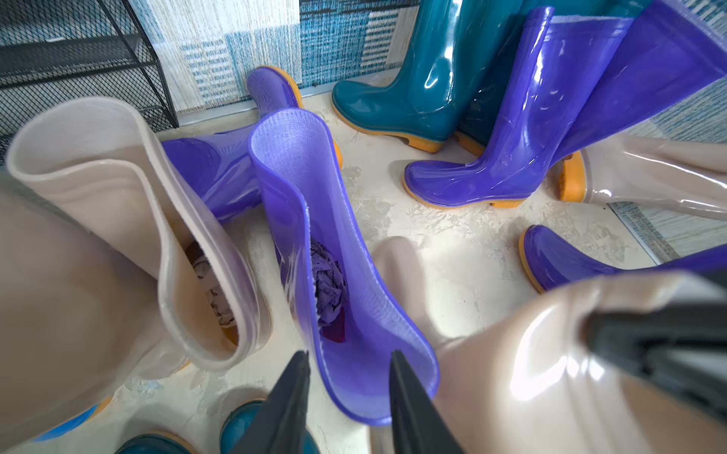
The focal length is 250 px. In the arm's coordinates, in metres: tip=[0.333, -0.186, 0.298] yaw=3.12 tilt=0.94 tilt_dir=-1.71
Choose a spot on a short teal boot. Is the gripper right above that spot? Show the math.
Short teal boot: at (415, 109)
Going straight down, the gripper lands at: (320, 357)
Offset right in the image ~ 0.143 m
Offset up in the image ~ 0.365 m
Image right, in the arm's axes = (cos(yaw), sin(yaw)) = (cos(3.12), sin(3.12)) = (-1.000, 0.022)
Image up, in the arm's axes = (-sin(yaw), cos(yaw)) = (-0.022, -1.000)
Move = offset right * image right + offset up * image up = 0.143 * (-1.000, 0.022) + 0.365 * (-0.022, -1.000) = (-0.151, -0.362) m
Goal = tip + move = (0.333, -0.186) + (-0.151, -0.362) = (0.182, -0.548) m
Distance to move = sqrt((-0.151)**2 + (-0.362)**2) = 0.392 m
Lined up (within 0.02 m)? 0.392 >= 0.02, so no
